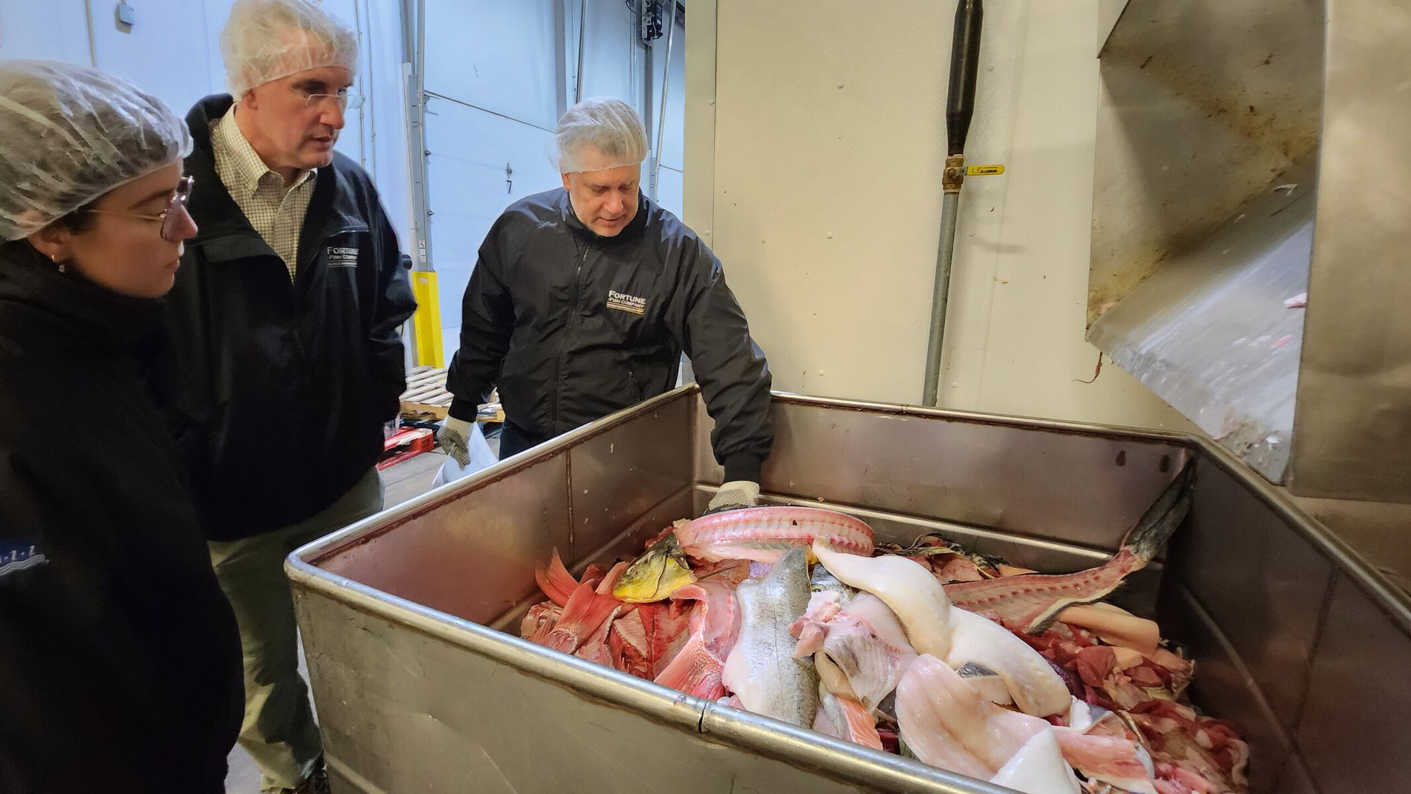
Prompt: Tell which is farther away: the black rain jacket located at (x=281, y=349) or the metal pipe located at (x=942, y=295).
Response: The more distant is the metal pipe.

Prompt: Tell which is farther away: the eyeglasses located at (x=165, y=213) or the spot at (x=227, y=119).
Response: The more distant is the spot at (x=227, y=119).

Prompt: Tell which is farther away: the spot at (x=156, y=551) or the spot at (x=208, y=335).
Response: The more distant is the spot at (x=208, y=335).

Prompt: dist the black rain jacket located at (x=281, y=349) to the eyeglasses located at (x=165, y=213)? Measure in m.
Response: Around 0.31m, point to point.

